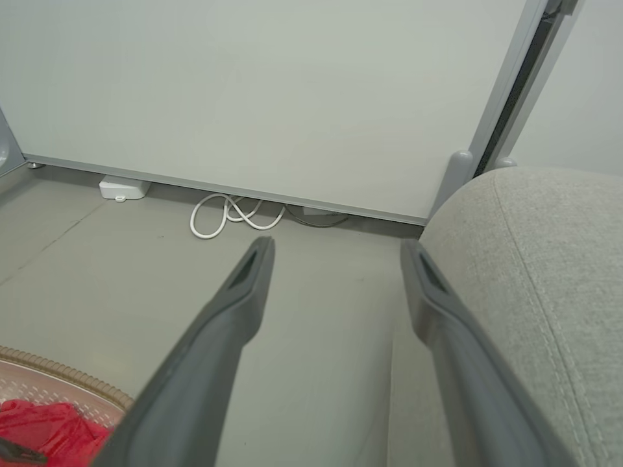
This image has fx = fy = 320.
Along the camera's viewing axis, the small white box located at [122, 189] is 75.6 centimetres out.
From where the picture was taken, the pale grey wheeled partition panel located at [239, 91] is about 56.3 centimetres away.
The z-distance from the camera to the point at [439, 249] is 29.6 centimetres.
The depth of the point at [196, 178] is 69.7 centimetres.
